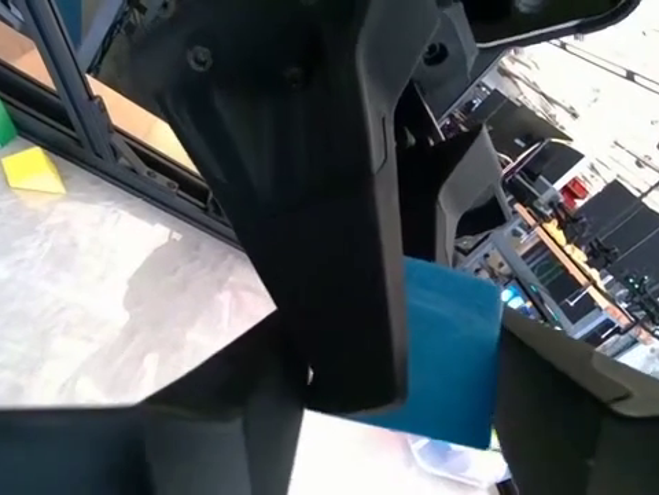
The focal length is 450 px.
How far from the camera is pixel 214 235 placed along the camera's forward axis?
47.1 cm

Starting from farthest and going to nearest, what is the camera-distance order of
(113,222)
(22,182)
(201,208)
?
(201,208) → (113,222) → (22,182)

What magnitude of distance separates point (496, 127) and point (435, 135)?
4425 millimetres

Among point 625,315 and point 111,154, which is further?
point 625,315

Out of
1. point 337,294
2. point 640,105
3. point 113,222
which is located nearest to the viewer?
point 337,294

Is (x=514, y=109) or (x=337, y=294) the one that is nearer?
(x=337, y=294)

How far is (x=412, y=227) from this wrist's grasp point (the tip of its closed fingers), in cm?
2.5

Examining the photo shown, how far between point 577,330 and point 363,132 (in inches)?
133.28

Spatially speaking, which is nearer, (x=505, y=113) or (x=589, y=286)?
(x=589, y=286)

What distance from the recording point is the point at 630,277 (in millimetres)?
3337

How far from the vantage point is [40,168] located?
0.36 m

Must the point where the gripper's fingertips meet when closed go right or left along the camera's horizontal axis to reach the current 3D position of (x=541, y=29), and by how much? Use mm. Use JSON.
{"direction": "right", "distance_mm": 45}

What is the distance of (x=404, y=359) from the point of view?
0.230 feet

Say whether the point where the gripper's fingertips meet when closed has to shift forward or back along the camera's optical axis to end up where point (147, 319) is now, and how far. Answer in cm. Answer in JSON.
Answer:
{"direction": "forward", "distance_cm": 23.1}

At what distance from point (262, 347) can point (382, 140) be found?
4.1 cm

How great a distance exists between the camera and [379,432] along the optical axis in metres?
0.42

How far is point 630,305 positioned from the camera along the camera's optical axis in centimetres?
308.2

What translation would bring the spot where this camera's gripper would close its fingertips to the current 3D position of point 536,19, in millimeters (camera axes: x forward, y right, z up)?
(11, 43, 81)

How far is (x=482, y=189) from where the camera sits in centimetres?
12.7

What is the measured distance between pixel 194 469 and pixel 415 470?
42.3 cm

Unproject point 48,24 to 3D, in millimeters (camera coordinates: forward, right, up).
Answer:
(344, -215, 171)

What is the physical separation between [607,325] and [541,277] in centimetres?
54.8

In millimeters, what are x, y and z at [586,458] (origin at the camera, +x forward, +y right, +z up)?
(62, 37, -30)

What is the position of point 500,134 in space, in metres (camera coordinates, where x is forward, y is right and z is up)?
(4.074, 1.585, 1.049)

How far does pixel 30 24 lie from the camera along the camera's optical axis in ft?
1.13

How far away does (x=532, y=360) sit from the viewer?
7.5 centimetres

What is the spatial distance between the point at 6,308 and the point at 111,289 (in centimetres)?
7.2
